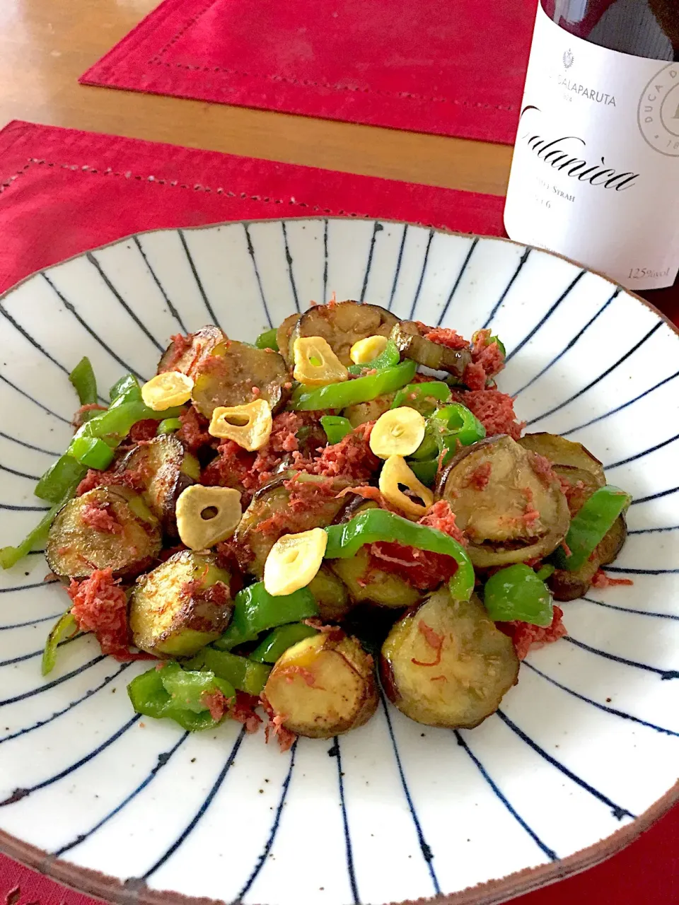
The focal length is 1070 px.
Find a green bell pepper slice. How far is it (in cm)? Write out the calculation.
Location: (404, 536)
Edge pixels: (329, 525), (472, 566)
Size in the image = sqrt((472 - 329)**2 + (566 - 525)**2) = 149 px
True size ~ 4.8 cm
Depth = focal length * true size / size in the image = 1070 * 4.8 / 149 = 34.5 cm
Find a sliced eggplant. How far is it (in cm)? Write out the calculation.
Location: (447, 662)
Edge pixels: (382, 648), (516, 679)
Size in the image = sqrt((516 - 382)**2 + (679 - 648)**2) = 138 px
True size ~ 4.4 cm
Depth = focal length * true size / size in the image = 1070 * 4.4 / 138 = 34.1 cm
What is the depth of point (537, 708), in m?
0.345
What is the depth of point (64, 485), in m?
0.406
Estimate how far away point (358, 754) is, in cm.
33.7
